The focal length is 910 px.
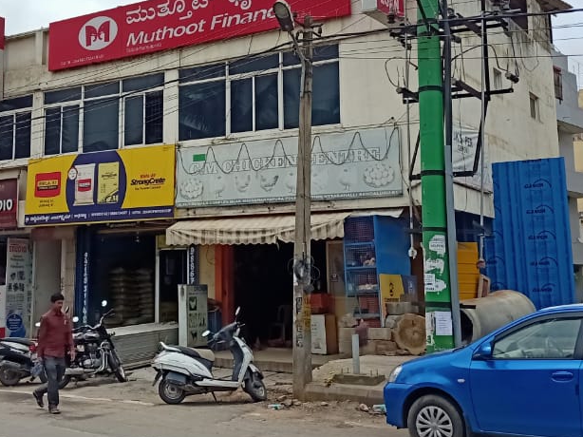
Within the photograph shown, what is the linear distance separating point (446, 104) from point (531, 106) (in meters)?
13.5

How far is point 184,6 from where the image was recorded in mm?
20724

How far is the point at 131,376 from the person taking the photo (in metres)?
17.3

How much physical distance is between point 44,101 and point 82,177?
9.24ft

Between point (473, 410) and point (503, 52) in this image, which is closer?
point (473, 410)

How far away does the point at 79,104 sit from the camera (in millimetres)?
22610

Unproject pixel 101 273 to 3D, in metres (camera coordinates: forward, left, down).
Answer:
(22.99, 4.84, 1.39)

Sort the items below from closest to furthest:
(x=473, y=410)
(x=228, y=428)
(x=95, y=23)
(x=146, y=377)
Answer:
1. (x=473, y=410)
2. (x=228, y=428)
3. (x=146, y=377)
4. (x=95, y=23)

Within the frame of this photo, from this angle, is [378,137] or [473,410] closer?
[473,410]

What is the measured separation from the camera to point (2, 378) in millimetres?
16090

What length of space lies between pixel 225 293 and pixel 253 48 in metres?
5.48

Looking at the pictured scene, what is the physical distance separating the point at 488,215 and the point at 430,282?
959 centimetres

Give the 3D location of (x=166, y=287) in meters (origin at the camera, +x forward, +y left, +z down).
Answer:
(22.51, 3.09, 1.69)

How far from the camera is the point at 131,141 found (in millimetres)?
21631

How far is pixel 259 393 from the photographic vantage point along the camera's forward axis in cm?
1410

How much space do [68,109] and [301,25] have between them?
10.1 meters

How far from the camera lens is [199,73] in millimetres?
20639

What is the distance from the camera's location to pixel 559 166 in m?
18.7

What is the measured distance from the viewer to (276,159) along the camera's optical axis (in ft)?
62.4

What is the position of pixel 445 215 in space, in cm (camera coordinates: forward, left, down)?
(1303, -213, -7)

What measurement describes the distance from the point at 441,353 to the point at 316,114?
395 inches

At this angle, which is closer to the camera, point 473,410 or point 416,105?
point 473,410

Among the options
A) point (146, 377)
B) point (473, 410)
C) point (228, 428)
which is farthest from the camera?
point (146, 377)
